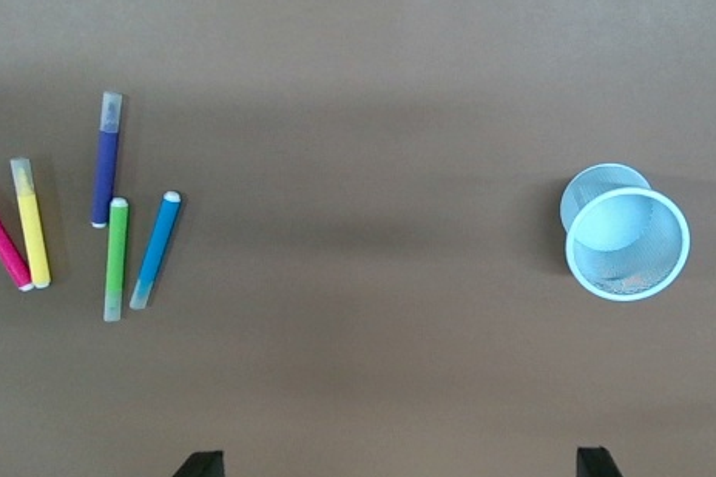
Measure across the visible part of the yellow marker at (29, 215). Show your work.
Actual size ≈ 13.2 cm
Endpoints: (19, 157), (43, 288)
Size in pixels = sqrt((43 - 19)^2 + (288 - 157)^2) = 133 px
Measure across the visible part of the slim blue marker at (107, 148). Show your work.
Actual size ≈ 13.0 cm
Endpoints: (99, 227), (113, 92)
Size in pixels = sqrt((113 - 99)^2 + (227 - 92)^2) = 136 px
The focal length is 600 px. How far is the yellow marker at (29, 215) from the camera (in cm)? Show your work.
Depth = focal length * actual size / size in pixels = 600 * 13.2 / 133 = 59.5 cm
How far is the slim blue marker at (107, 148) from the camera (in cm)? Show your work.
Depth = focal length * actual size / size in pixels = 600 * 13.0 / 136 = 57.4 cm
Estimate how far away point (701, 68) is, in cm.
48.8
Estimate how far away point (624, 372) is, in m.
0.581
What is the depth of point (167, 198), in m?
0.556
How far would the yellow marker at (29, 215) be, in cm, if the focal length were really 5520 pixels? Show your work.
Depth = focal length * actual size / size in pixels = 5520 * 13.2 / 133 = 547.8 cm
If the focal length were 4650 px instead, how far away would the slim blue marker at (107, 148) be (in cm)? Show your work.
Depth = focal length * actual size / size in pixels = 4650 * 13.0 / 136 = 444.5 cm
